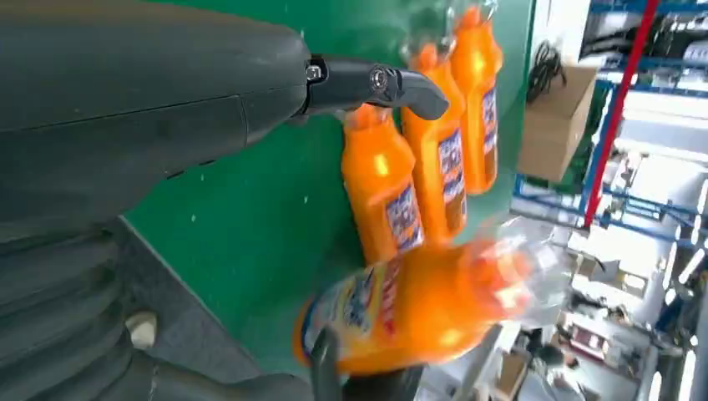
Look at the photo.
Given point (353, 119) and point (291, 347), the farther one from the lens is point (291, 347).
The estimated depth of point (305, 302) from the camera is 40 cm.
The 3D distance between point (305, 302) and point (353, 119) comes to 21 cm.
